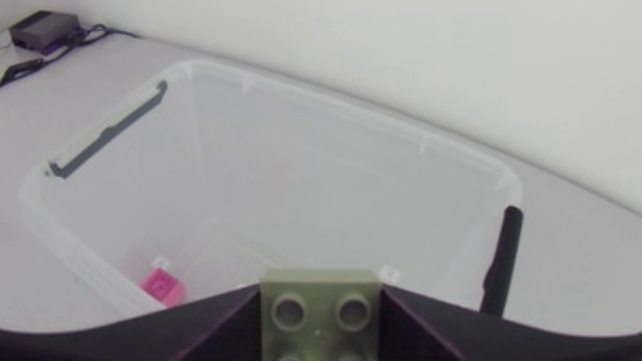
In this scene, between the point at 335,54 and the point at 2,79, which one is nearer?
the point at 335,54

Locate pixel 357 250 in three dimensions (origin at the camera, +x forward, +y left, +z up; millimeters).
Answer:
(331, -32, -60)

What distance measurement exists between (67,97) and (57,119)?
69 millimetres

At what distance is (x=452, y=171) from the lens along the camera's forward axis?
0.249 meters

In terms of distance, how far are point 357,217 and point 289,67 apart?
0.396 metres

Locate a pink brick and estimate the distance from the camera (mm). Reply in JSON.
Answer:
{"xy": [160, 286], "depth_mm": 327}

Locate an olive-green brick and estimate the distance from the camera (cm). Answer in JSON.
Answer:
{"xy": [320, 336], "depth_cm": 9.7}

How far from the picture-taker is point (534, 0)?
383 millimetres

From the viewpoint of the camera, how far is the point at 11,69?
2.172ft

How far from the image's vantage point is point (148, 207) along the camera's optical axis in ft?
1.061

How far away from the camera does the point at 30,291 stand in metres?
0.328

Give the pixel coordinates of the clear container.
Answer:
(306, 141)

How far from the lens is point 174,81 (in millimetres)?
298

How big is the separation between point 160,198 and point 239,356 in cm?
28.6

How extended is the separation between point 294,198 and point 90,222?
0.562 feet

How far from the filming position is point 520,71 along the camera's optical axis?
1.471 feet

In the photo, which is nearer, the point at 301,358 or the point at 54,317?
the point at 301,358

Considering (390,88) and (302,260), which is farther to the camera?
(390,88)

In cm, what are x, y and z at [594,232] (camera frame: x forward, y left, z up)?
(42.2, -36.1, -6.7)

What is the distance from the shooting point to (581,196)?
469 millimetres
